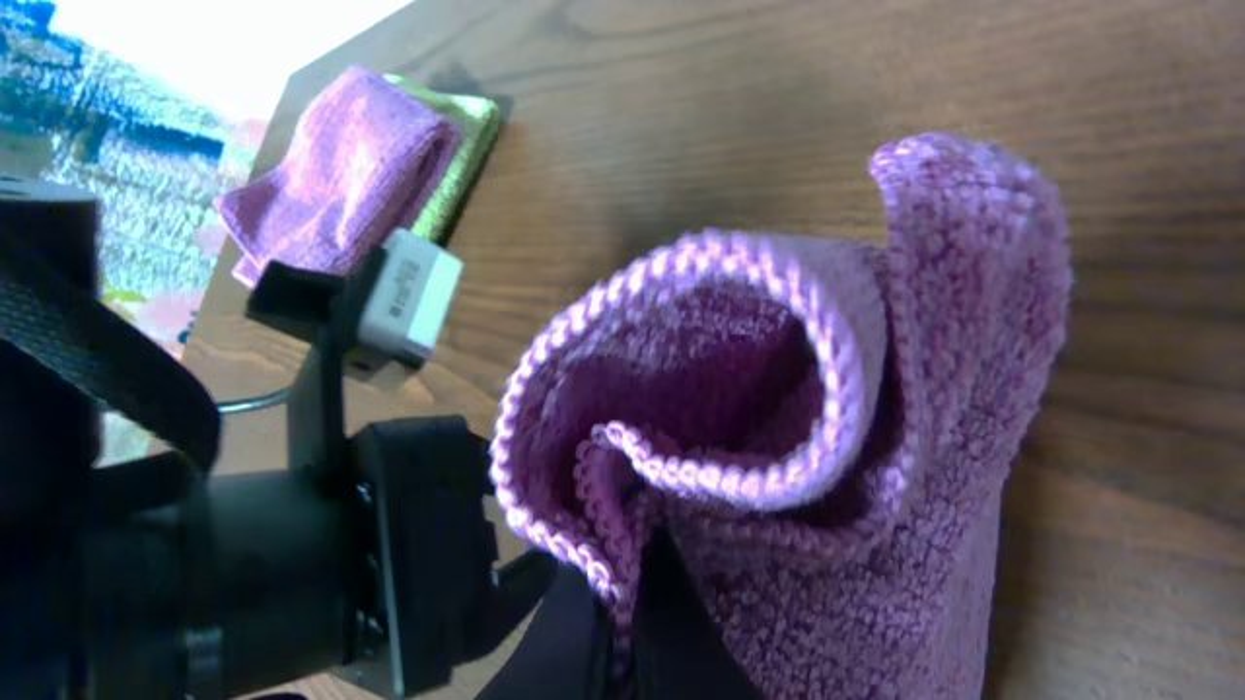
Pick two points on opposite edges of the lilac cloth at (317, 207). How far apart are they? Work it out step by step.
Real size: about 15.3 cm
Edges: (246, 284), (418, 101)
Apparent size = sqrt((418 - 246)^2 + (284 - 101)^2) = 251 px
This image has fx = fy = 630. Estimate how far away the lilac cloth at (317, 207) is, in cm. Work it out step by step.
Depth = focal length * real size / apparent size = 630 * 15.3 / 251 = 38.4 cm
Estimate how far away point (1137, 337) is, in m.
0.16
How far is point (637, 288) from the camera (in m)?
0.08
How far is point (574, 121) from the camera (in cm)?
34.6
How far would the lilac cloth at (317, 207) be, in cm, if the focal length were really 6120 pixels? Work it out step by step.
Depth = focal length * real size / apparent size = 6120 * 15.3 / 251 = 373.1 cm
